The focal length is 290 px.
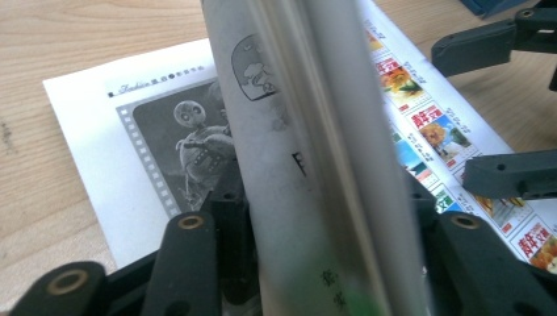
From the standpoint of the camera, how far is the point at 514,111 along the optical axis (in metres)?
0.195

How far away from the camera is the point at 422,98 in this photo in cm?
15.4

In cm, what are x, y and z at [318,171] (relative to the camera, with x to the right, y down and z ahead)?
(1.0, 0.3, 7.3)

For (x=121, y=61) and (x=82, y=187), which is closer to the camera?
(x=82, y=187)

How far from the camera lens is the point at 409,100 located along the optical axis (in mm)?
151

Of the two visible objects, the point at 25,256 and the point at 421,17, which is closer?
the point at 25,256

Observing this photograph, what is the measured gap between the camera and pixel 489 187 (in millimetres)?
122

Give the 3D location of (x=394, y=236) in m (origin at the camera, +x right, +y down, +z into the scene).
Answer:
(0.026, 0.018, 0.065)

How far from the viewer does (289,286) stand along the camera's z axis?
78mm

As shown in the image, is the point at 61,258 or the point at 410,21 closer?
the point at 61,258

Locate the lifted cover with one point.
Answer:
(315, 163)

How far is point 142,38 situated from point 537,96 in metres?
0.269

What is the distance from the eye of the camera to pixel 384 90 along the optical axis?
0.493 ft

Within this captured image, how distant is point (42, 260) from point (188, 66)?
0.342 feet

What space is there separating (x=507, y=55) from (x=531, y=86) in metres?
0.079

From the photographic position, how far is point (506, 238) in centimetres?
12.8

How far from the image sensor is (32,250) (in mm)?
102

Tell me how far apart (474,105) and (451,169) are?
0.079 metres
